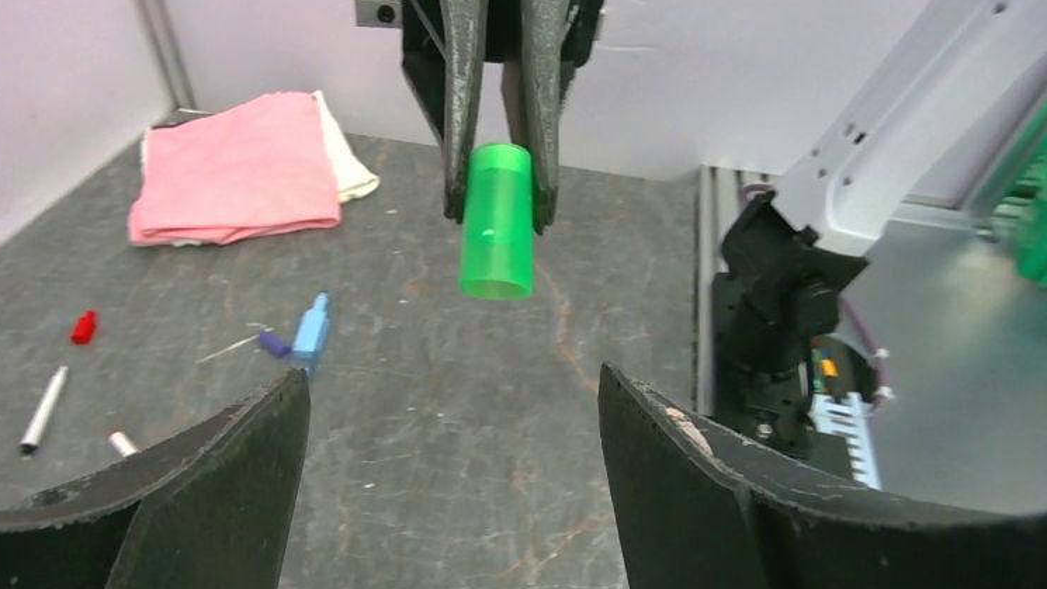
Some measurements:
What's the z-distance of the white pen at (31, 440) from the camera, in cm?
The white pen at (31, 440) sits 45.7 cm from the camera.
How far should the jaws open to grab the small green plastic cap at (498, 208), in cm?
To grasp the small green plastic cap at (498, 208), the gripper must open about 1.5 cm.
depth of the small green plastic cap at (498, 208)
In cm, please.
Looking through the camera, the small green plastic cap at (498, 208) is about 13.0 cm away.
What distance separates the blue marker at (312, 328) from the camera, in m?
The blue marker at (312, 328) has a depth from the camera of 0.535 m.
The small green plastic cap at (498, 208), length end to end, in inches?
Based on the photo, the length of the small green plastic cap at (498, 208) is estimated at 1.3 in.
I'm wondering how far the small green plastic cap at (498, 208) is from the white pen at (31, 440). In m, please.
Between the white pen at (31, 440) and the small green plastic cap at (498, 208), the distance is 0.484 m.
